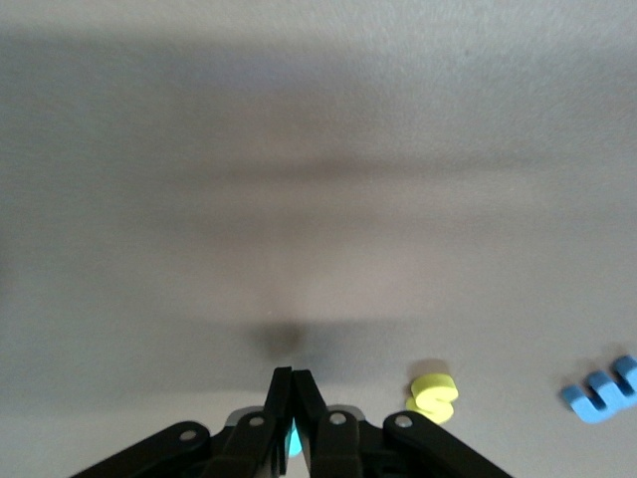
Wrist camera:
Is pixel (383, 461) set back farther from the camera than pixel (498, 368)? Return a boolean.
false
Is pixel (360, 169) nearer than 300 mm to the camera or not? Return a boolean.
true
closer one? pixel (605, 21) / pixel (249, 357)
pixel (605, 21)
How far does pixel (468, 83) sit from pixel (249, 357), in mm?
128 mm
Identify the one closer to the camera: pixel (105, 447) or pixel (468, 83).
pixel (468, 83)
